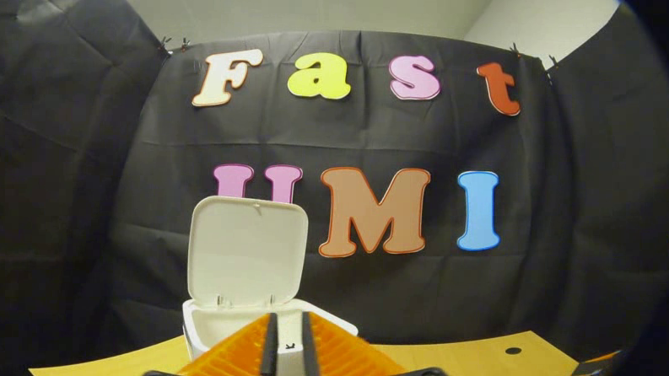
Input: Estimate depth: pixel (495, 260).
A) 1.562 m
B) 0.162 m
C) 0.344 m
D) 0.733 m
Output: D) 0.733 m
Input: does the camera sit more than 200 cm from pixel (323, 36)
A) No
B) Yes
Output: A) No
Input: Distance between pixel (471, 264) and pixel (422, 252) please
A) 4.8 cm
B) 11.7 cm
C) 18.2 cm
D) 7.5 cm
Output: C) 18.2 cm
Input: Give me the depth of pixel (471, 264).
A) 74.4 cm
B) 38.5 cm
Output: A) 74.4 cm
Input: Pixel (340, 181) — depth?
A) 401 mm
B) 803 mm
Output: B) 803 mm
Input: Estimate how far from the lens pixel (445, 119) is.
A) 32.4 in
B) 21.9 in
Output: A) 32.4 in
